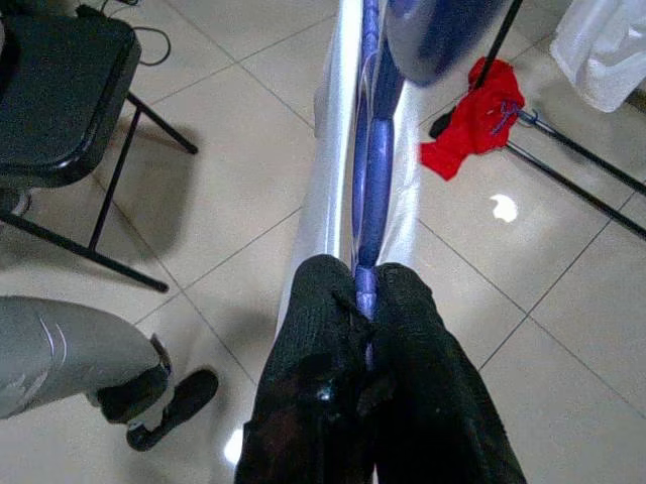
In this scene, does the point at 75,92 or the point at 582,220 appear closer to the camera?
the point at 75,92

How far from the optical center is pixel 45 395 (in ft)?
1.154

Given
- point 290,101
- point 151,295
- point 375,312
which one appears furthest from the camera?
point 290,101

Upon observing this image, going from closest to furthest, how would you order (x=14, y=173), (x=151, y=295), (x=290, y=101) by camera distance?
(x=14, y=173)
(x=151, y=295)
(x=290, y=101)

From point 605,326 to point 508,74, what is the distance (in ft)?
2.358

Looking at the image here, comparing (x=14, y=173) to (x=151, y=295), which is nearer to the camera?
(x=14, y=173)

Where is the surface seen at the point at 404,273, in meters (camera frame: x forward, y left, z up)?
(0.088, -0.017, -0.008)

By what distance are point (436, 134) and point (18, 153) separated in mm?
908

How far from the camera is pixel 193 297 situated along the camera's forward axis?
0.878 m

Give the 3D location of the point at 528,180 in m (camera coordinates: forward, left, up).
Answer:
(1.045, -0.524, 0.142)

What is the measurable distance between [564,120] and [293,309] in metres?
1.335

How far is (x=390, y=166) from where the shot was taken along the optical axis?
9.6 centimetres

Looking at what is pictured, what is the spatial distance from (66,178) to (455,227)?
786 millimetres

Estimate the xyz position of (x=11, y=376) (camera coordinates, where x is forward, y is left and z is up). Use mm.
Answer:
(310, 239, -107)

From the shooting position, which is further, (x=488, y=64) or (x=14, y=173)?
(x=488, y=64)

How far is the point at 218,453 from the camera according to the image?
76.1 cm

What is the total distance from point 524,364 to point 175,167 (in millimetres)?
936

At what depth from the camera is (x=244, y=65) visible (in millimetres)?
1231

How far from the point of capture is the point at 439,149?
1054 mm

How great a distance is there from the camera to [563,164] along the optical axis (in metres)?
1.081

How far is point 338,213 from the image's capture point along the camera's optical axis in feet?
0.377

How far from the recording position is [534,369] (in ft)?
2.729

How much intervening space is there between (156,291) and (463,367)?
36.51 inches
